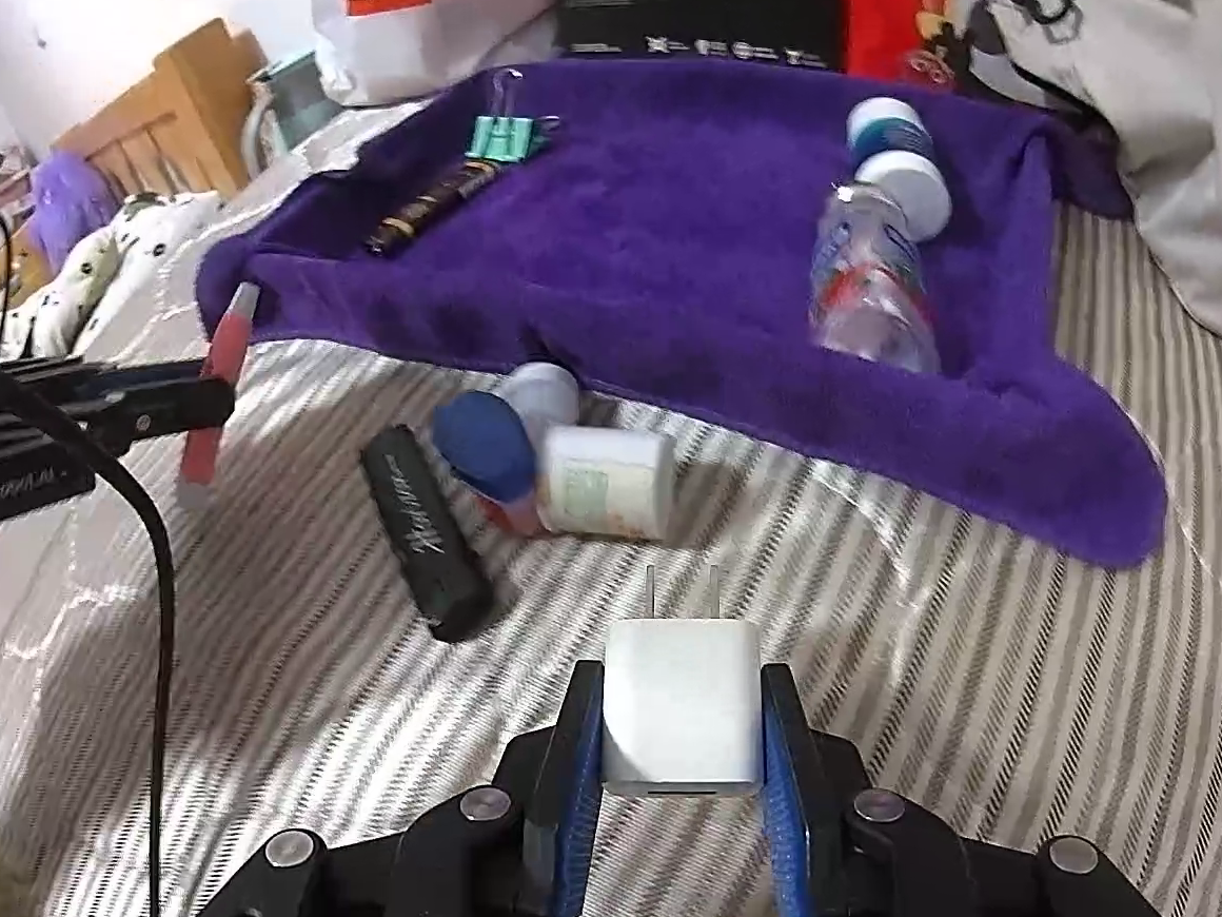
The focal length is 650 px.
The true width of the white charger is 2.6 centimetres.
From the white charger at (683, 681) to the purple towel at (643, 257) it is 18.7 centimetres.
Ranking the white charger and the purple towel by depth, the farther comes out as the purple towel.
